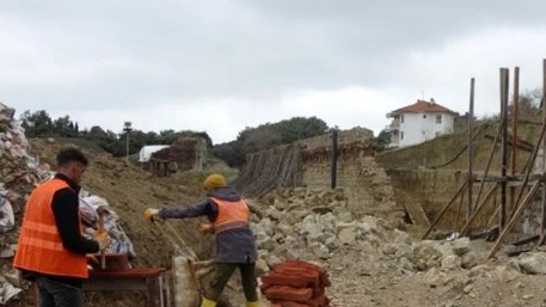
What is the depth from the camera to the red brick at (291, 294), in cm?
505.1
